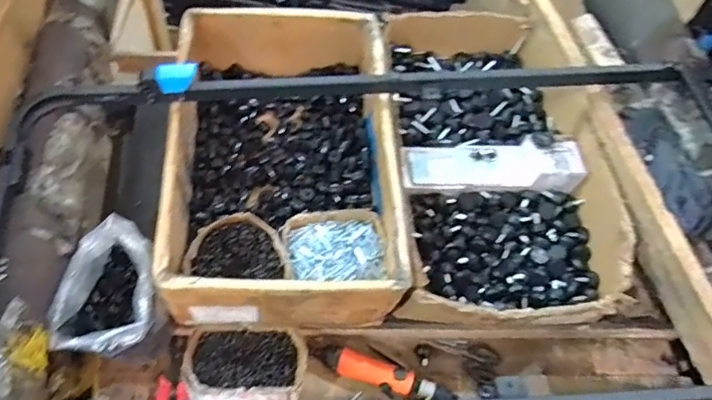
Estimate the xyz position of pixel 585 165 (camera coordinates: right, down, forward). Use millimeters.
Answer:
(378, -56, 934)

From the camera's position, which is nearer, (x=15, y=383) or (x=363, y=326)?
(x=15, y=383)

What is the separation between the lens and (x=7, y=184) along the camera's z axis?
61.8 cm

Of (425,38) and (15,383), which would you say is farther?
(425,38)

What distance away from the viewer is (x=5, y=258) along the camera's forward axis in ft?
1.928

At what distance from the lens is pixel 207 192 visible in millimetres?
888

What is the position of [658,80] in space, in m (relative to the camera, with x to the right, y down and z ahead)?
(0.486, -0.196, 0.933)

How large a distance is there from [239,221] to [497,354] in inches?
19.39

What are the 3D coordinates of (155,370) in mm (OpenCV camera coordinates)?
(-327, 278, 778)

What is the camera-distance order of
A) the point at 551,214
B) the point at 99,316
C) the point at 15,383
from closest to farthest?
the point at 15,383 → the point at 99,316 → the point at 551,214

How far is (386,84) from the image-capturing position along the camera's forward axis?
2.699ft

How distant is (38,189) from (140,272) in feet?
0.608

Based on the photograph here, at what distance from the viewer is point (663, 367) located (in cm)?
95.4

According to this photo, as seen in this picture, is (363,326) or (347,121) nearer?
(363,326)

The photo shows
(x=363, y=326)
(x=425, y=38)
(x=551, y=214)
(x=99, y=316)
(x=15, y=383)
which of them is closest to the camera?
(x=15, y=383)

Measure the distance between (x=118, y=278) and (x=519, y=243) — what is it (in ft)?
2.186

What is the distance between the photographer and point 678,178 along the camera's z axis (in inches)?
32.82

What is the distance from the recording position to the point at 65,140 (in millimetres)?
698

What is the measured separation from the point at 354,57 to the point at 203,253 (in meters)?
0.498

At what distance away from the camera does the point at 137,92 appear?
71.6cm

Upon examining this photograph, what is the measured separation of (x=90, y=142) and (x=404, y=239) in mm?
512

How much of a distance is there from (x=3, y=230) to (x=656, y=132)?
0.990 m

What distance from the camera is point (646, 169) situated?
2.765 feet
